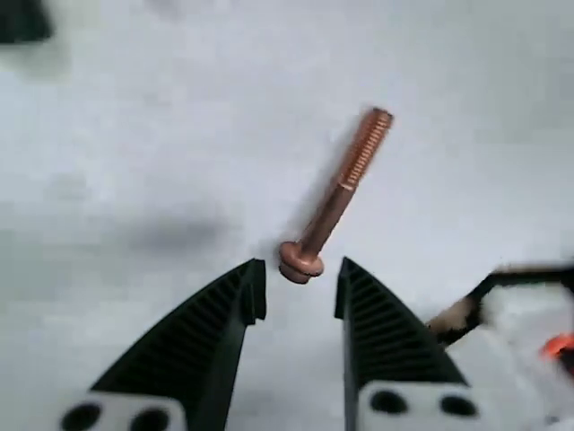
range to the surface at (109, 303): 0.18 m.
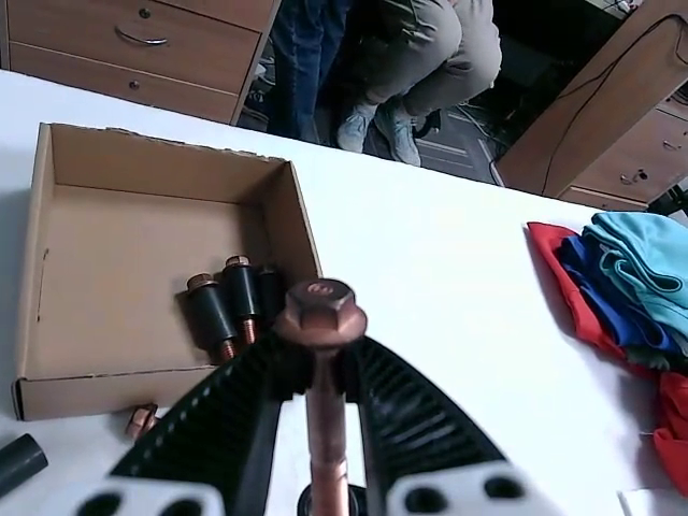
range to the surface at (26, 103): 0.35 m.
